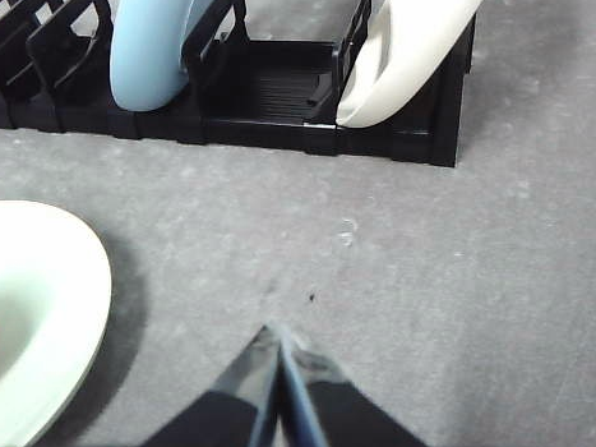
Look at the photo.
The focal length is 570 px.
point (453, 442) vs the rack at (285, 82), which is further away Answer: rack at (285, 82)
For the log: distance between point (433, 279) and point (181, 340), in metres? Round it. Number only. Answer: 0.14
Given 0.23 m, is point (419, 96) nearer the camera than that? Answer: no
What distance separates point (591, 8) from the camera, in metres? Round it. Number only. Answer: 0.47
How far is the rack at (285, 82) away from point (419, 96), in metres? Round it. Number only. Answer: 0.13
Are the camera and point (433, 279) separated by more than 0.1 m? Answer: yes
